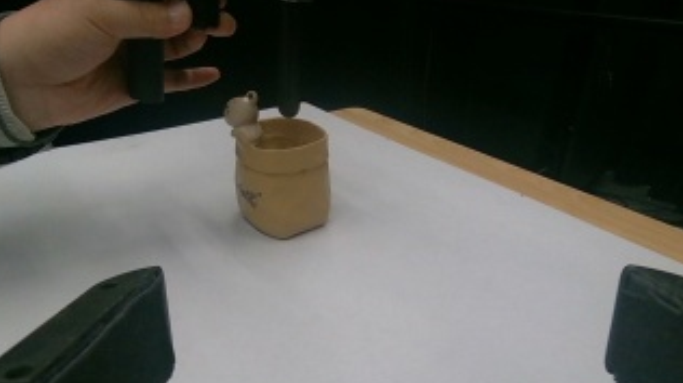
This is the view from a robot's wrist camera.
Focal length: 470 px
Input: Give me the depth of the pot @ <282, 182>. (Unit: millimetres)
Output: 355 millimetres
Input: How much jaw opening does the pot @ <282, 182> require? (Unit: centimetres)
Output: 7.2 centimetres
